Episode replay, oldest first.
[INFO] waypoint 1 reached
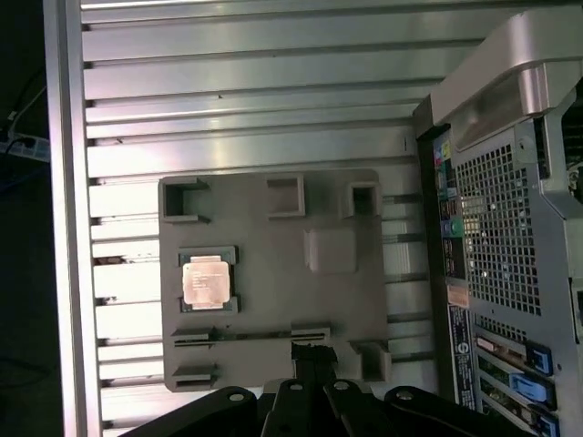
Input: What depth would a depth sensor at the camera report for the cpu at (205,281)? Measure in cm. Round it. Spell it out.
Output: thirty-three centimetres
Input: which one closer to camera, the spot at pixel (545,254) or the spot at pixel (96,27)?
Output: the spot at pixel (545,254)
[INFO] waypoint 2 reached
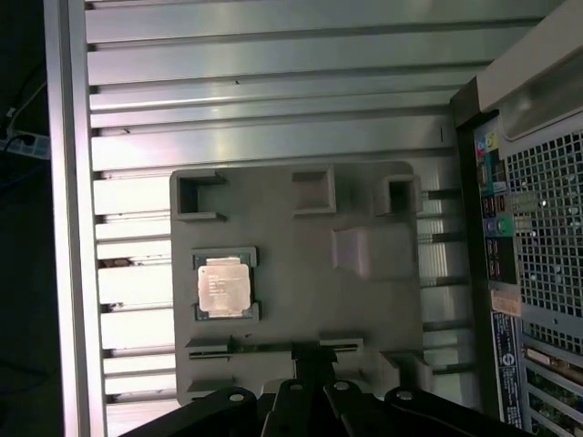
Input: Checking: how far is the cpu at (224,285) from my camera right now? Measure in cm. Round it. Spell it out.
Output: thirty centimetres
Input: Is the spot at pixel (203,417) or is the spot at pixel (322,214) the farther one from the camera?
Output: the spot at pixel (322,214)
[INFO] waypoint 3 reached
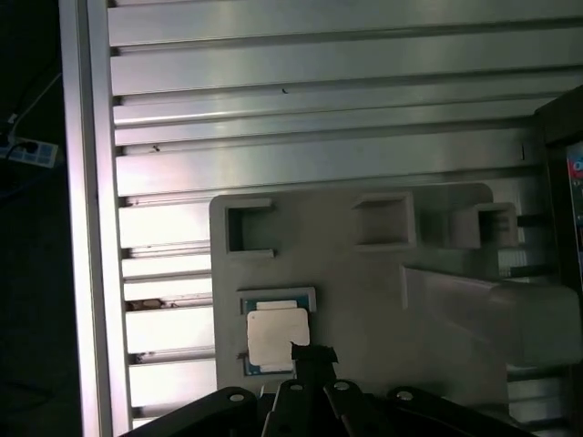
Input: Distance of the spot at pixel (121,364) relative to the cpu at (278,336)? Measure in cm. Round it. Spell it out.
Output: twelve centimetres
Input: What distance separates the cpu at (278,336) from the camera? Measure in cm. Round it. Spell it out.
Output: twenty-five centimetres
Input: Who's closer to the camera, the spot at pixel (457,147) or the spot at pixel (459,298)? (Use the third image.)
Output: the spot at pixel (459,298)
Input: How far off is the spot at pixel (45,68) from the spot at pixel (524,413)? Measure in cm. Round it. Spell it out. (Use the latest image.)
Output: one hundred thirty-nine centimetres
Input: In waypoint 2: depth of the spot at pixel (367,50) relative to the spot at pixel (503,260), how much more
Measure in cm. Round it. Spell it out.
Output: five centimetres
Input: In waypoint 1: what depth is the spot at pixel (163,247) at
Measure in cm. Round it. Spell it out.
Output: thirty-five centimetres
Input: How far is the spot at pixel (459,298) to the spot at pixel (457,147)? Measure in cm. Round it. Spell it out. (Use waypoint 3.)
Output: fifteen centimetres
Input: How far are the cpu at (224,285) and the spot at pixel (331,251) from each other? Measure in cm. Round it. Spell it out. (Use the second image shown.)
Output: ten centimetres
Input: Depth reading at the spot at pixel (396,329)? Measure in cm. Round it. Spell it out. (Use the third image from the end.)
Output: thirty-six centimetres
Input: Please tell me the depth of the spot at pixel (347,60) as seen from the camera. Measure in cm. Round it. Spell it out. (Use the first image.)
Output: thirty-seven centimetres
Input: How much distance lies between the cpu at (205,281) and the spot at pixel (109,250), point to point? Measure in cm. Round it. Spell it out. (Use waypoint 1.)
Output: eleven centimetres
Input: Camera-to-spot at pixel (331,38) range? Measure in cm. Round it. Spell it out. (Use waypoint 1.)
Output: thirty-seven centimetres
